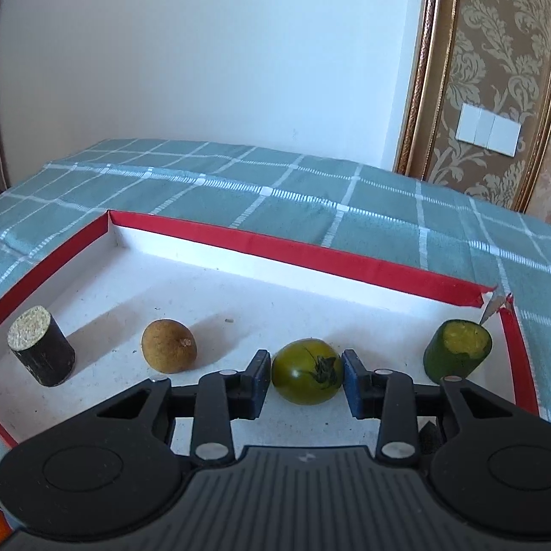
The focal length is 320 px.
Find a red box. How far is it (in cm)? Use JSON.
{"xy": [351, 264], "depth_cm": 21.0}
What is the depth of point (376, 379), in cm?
9.6
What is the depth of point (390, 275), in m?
0.207
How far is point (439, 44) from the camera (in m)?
0.473
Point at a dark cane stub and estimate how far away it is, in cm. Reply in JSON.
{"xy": [41, 346], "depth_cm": 12.2}
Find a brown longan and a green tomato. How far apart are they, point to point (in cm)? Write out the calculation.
Brown longan: pixel (169, 346), depth ≈ 14.8 cm
Green tomato: pixel (308, 371), depth ≈ 12.5 cm
Gap in the image plane ≈ 7.0 cm
Depth gap = 14.8 − 12.5 = 2.3 cm
Distance = √(gap in the image plane² + depth gap²) = √(7.0² + 2.3²) = 7.4 cm
